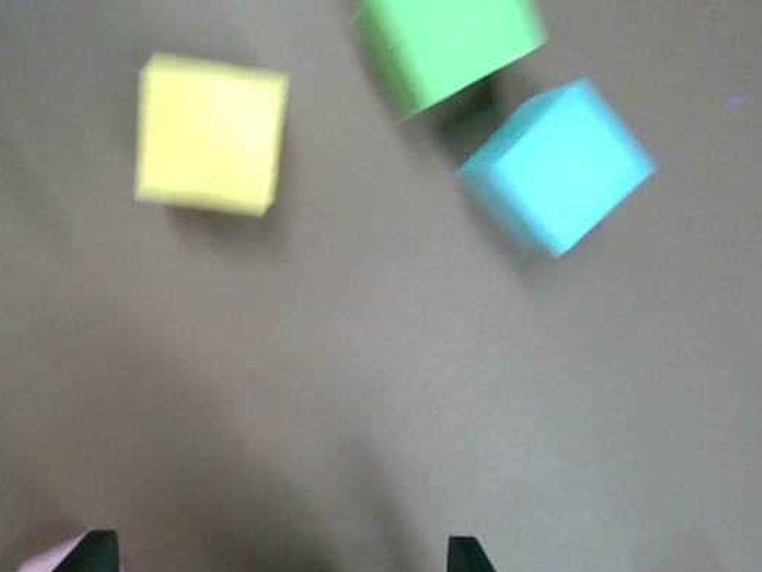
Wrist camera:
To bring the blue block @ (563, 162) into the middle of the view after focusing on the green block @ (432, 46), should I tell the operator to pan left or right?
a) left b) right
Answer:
b
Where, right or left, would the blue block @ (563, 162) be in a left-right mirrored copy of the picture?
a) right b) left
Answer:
b
